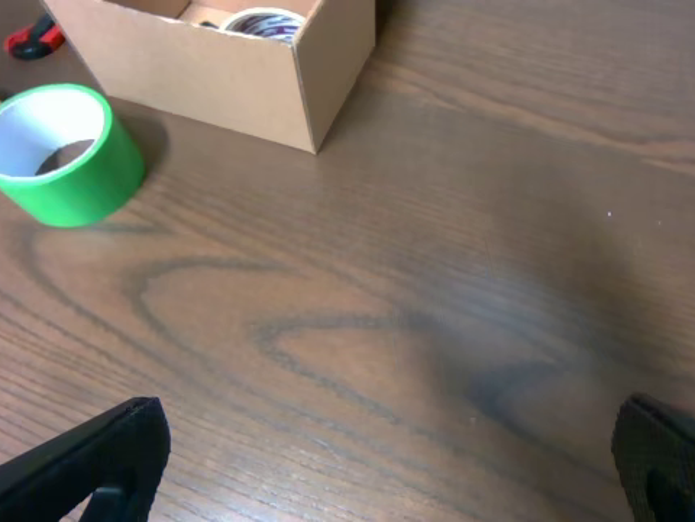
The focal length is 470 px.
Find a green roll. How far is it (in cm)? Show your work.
Pixel: (52, 116)
Endpoints: (7, 101), (116, 209)
Size in the image = sqrt((116 - 7)**2 + (209 - 101)**2) = 153 px
Real size ~ 10.0 cm
Distance = focal length * real size / size in the image = 470 * 10.0 / 153 = 30.7 cm
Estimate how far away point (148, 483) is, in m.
0.090
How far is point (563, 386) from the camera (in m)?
0.281
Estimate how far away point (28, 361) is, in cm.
28.6
